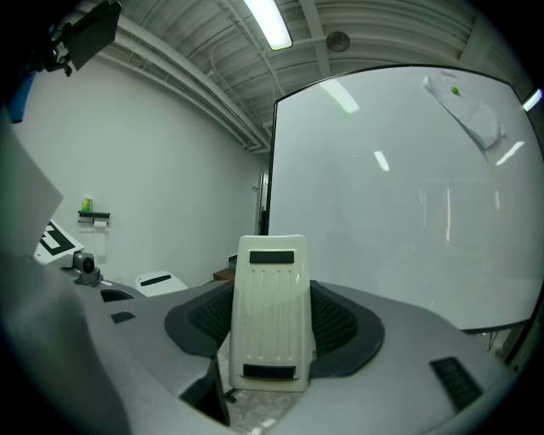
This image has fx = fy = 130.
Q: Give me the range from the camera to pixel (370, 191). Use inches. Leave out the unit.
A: 11.9
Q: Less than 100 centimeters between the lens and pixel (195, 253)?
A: No
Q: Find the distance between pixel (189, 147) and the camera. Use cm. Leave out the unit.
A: 142.1
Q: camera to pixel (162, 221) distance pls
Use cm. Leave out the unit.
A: 124.1
